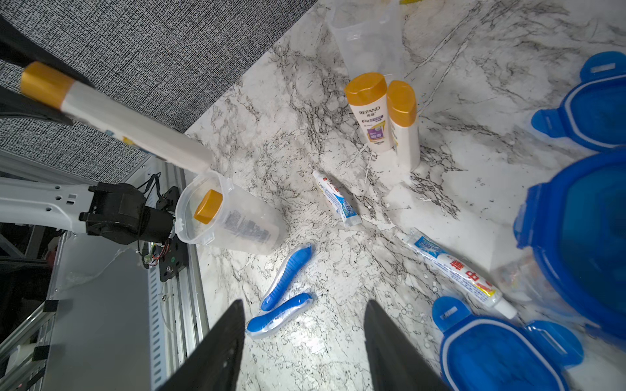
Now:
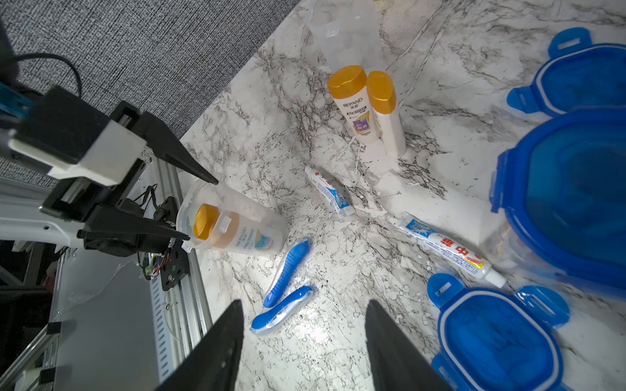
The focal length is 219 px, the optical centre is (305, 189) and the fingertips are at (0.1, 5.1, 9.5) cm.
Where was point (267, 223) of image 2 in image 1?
[269, 224]
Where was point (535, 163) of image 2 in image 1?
[572, 202]
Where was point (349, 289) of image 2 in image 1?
[350, 301]
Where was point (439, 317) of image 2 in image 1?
[442, 342]
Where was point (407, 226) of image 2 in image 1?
[415, 243]
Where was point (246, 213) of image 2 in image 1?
[249, 211]
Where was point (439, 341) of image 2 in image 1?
[440, 366]
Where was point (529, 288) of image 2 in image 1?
[541, 323]
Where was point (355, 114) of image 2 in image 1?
[370, 122]
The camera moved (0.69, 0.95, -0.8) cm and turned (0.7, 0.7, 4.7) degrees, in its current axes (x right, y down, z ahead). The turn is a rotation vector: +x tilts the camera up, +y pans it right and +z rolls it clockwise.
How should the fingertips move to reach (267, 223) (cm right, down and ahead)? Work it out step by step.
Same point in image 1: (269, 224)
Lens distortion: small
Without the rotation = (269, 224) rotated by (-0.7, -0.7, -4.7) degrees = (269, 230)
Disparity in y = 230 - 223 = 7 px, too small to triangulate
Depth by eye ≈ 31.2 cm
Right of the camera ≈ -5.4 cm
Down from the camera ≈ 4.5 cm
From the fingertips = (right, down, depth) - fingertips = (-5.4, 4.5, 31.2) - (0.1, 5.1, 9.5) = (-5.5, -0.6, 21.7) cm
If I closed now, would that point be between the fingertips? no
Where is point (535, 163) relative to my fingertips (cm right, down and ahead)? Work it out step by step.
Same point in image 1: (572, 202)
Lens distortion: small
Without the rotation = (572, 202) rotated by (-0.7, -0.7, -4.7) degrees = (566, 183)
Disparity in x = 566 - 535 = 31 px
Pixels from centre = 566 - 305 = 261 px
Depth = (focal length × move right - pixels from centre × move ahead) / disparity = (219 × 0.69 - 261 × (-0.8)) / 31 = (151.11 - (-208.8)) / 31 = 359.91 / 31 = 11.6 cm
Right of the camera = (x - centre x) × depth / focal length = (535 - 305) × 11.6 / 219 = 12.2 cm
Down from the camera = (y - centre y) × depth / focal length = (163 - 189) × 11.6 / 219 = -1.4 cm
From the fingertips = (right, down, depth) - fingertips = (12.2, -1.4, 11.6) - (0.1, 5.1, 9.5) = (12.1, -6.5, 2.1) cm
If I closed now, would that point be between the fingertips? no
